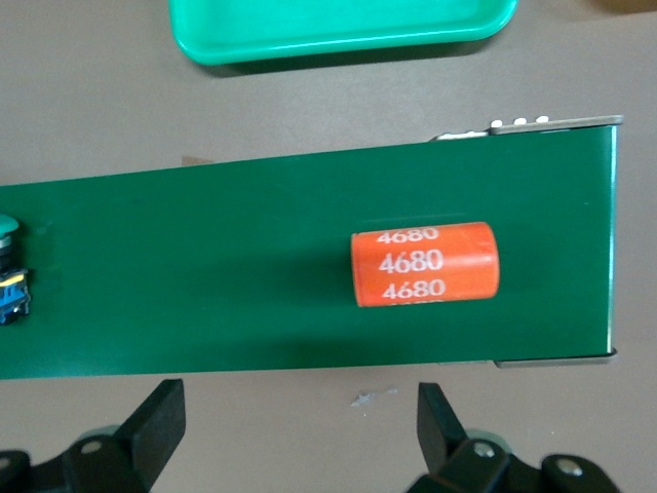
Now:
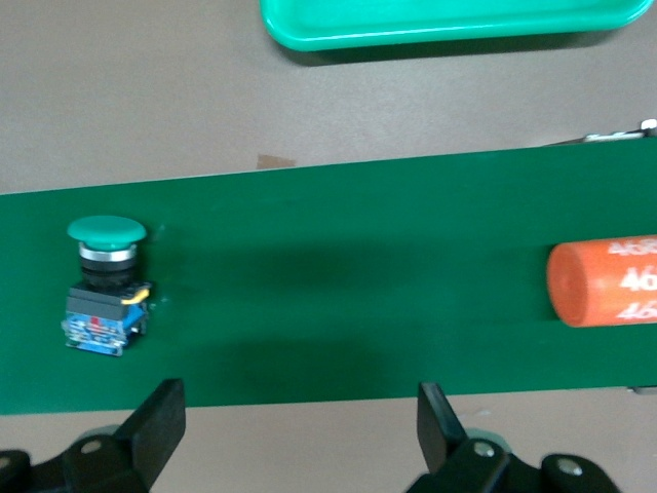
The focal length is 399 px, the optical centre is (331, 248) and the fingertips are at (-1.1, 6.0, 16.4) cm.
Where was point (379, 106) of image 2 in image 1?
[285, 111]
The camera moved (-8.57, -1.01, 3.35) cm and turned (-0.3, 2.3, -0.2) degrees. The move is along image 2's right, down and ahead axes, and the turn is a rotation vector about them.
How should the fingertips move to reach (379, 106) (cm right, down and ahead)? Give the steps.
Same point in image 1: (285, 111)
Lens distortion: small
With the camera's turn undone = (285, 111) rotated by (0.3, -2.3, 0.2) degrees = (269, 108)
Parallax in x = 269 - 379 = -110 px
Pixels from centre = 269 - 331 = -62 px
Depth = (focal length * move right - pixels from centre * move ahead) / parallax = (399 * (-8.57) - (-62) * 3.35) / (-110) = (-3419.43 - (-207.7)) / (-110) = -3211.73 / (-110) = 29.2 cm
Right of the camera = (x - centre x) * depth / focal length = (379 - 331) * 29.2 / 399 = 3.5 cm
Down from the camera = (y - centre y) * depth / focal length = (106 - 248) * 29.2 / 399 = -10.4 cm
From the fingertips = (right, down, depth) - fingertips = (3.5, -10.4, 29.2) - (-1.1, 6.0, 16.4) = (4.6, -16.4, 12.8) cm
If I closed now, would that point be between the fingertips? no
